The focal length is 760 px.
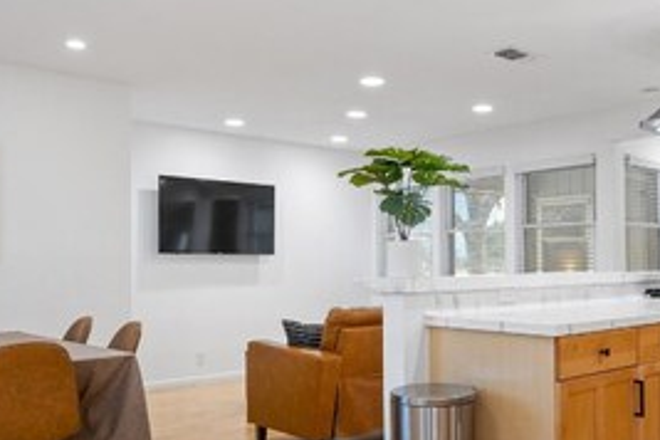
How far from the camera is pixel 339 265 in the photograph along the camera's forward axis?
9430 millimetres

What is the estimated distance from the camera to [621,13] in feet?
14.2

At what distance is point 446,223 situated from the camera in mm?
9043

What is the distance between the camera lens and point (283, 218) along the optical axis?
8.90 meters

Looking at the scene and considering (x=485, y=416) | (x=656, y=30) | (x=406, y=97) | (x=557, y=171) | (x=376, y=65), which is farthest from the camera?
(x=557, y=171)

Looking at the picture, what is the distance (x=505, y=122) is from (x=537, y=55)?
2560mm

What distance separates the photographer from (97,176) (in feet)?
19.8

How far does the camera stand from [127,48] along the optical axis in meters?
5.25

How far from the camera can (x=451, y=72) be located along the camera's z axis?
5.81 m

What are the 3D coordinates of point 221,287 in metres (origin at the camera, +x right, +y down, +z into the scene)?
(-1.12, 0.74, 8.22)

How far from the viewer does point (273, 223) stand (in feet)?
28.3

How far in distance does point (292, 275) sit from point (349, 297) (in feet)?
2.83

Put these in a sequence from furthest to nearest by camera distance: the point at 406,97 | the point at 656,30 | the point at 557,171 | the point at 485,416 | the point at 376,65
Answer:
the point at 557,171 > the point at 406,97 > the point at 376,65 > the point at 656,30 > the point at 485,416

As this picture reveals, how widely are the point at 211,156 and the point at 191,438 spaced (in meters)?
3.72

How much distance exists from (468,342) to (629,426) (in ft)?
2.42

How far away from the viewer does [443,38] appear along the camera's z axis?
4930 mm

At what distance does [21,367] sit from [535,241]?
6174mm

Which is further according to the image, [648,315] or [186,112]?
[186,112]

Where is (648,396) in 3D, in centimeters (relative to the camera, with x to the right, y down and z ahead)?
(134, 74, 303)

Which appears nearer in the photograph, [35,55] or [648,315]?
[648,315]

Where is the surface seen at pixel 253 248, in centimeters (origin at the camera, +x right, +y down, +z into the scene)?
(-80, 33, 841)

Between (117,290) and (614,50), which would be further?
(117,290)

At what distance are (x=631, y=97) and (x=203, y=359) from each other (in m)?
4.94
